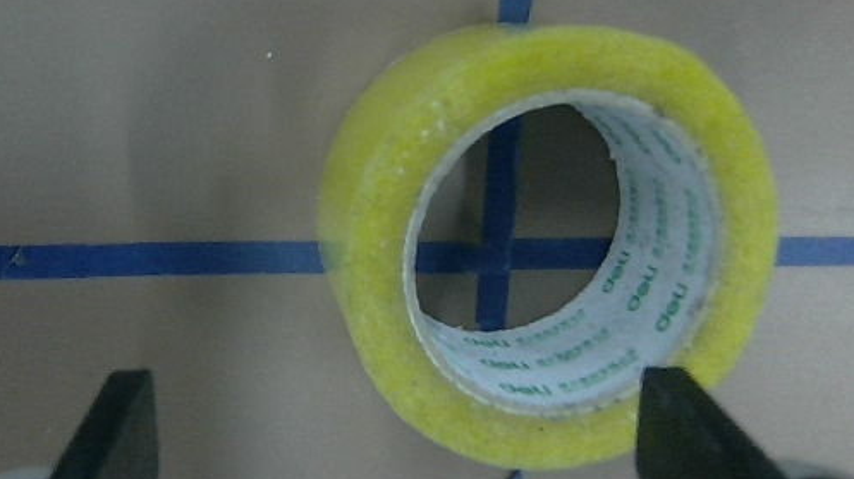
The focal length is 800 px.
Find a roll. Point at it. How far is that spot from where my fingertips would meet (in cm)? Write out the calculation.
Where the fingertips would meet: pixel (395, 391), depth ≈ 15.9 cm
Roll: pixel (538, 395), depth ≈ 20.7 cm
Forward = object depth − fingertip depth = 20.7 − 15.9 = 4.8 cm
Right of the fingertips ≈ 4.0 cm
Down from the fingertips ≈ 1.3 cm
Straight-line distance = √(forward² + right² + down²) = √(4.8² + 4.0² + 1.3²) = 6.4 cm
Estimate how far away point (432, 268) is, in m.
0.240
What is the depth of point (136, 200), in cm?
22.4
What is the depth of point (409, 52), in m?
0.226
